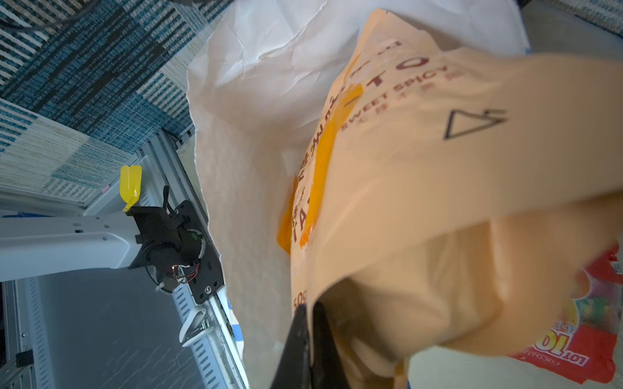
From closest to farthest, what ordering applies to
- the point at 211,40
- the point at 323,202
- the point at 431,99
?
1. the point at 431,99
2. the point at 323,202
3. the point at 211,40

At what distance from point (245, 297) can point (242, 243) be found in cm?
4.7

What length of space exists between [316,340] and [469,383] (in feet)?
1.220

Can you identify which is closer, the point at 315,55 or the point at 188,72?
the point at 188,72

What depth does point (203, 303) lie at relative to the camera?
1.486 feet

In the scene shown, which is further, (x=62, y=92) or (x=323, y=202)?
(x=62, y=92)

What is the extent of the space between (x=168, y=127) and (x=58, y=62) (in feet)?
0.742

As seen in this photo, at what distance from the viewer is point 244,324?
0.189m

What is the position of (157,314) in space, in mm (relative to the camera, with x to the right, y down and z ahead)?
(-310, 224, 478)

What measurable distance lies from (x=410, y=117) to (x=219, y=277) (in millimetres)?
459

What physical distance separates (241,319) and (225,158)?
139 mm

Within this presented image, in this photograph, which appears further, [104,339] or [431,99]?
[104,339]

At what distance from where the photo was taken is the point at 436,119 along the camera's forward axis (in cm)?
7.1

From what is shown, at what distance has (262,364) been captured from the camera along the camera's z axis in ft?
0.582

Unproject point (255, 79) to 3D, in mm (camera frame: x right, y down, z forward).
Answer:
(-55, -105, 225)

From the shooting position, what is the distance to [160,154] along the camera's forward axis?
1.909 feet

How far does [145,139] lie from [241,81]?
52.7cm

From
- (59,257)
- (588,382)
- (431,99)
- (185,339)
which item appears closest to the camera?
(431,99)

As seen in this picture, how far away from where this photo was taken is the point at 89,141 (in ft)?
1.728

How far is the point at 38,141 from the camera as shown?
469mm

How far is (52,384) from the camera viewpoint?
20.24 inches

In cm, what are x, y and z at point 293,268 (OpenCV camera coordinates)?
(-0.9, 3.6, 12.6)

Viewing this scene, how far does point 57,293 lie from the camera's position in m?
0.570
